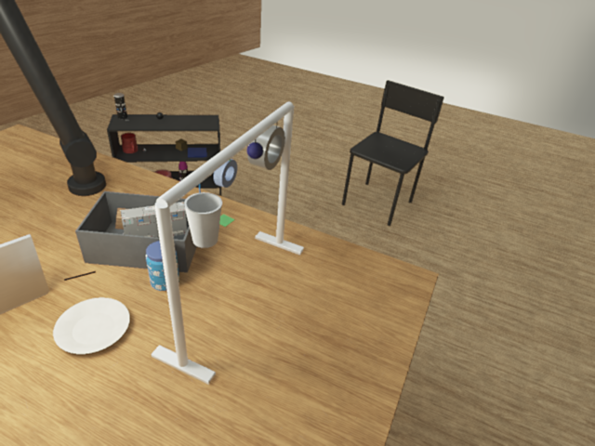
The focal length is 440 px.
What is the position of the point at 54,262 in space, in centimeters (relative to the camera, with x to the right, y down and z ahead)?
(-70.2, 11.4, 126.3)

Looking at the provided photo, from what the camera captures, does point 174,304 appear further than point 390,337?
No

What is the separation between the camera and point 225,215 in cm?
150.3

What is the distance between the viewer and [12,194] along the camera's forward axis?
4.924ft

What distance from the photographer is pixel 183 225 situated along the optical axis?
131.2cm

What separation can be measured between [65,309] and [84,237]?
0.201 m

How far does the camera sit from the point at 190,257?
1.287m

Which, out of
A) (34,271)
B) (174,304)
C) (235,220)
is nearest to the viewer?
(174,304)

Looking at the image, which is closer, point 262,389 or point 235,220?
point 262,389

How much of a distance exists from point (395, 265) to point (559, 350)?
1.576 metres

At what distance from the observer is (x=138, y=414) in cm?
92.9

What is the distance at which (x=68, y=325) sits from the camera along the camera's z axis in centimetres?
108.3

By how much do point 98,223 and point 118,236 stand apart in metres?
0.168

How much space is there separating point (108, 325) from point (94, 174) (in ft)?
2.152

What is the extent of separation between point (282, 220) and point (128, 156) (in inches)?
59.26

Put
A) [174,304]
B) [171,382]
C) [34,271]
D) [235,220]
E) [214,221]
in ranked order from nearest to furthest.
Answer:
[214,221] < [174,304] < [171,382] < [34,271] < [235,220]

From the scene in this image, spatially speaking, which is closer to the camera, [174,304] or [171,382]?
[174,304]

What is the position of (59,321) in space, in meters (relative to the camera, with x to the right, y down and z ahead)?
(-0.588, 0.242, 1.079)

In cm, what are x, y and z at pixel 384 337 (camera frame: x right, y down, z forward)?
(22.8, 30.1, 114.4)

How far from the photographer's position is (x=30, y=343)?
41.15 inches

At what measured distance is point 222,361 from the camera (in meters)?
1.048

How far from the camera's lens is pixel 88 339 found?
106.2 centimetres
